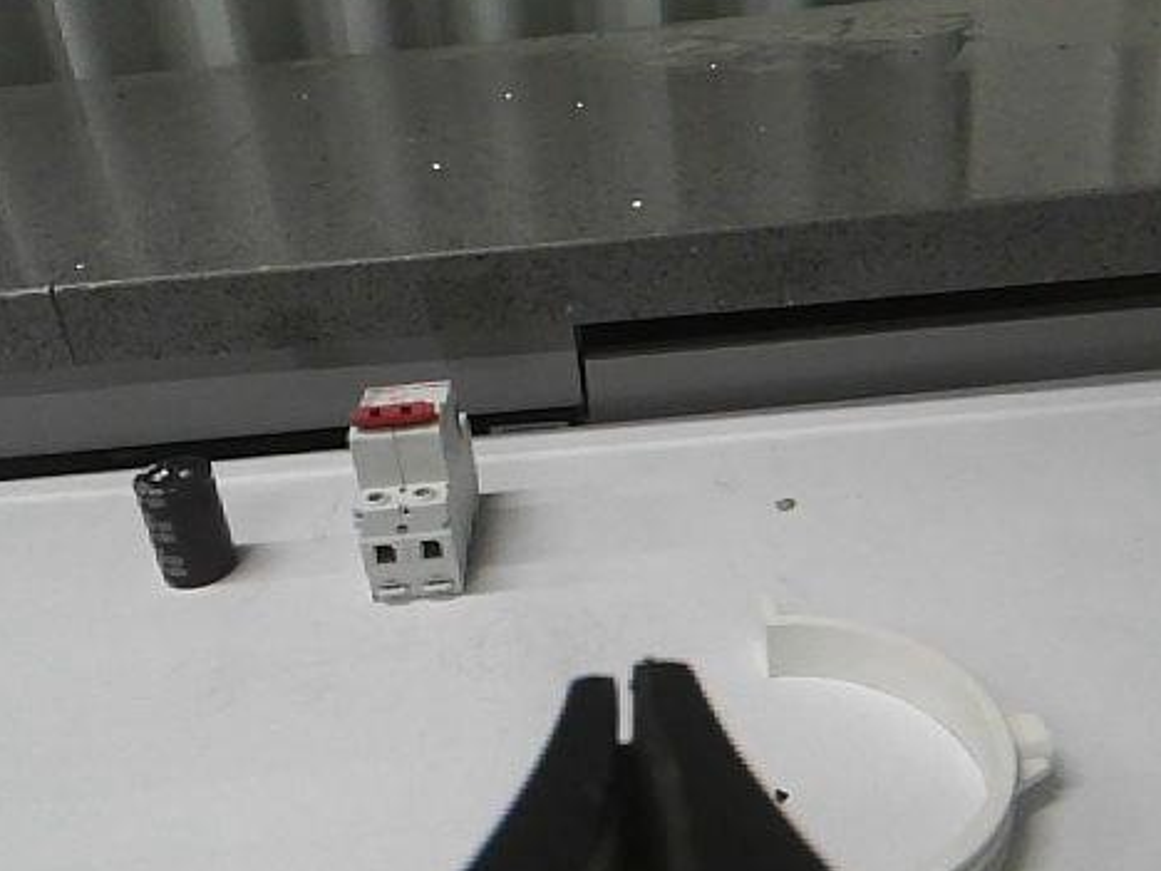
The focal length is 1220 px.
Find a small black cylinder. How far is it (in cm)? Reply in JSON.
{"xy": [184, 514], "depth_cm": 47.9}
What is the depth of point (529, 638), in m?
0.440
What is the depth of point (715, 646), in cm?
42.5
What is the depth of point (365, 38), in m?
1.022
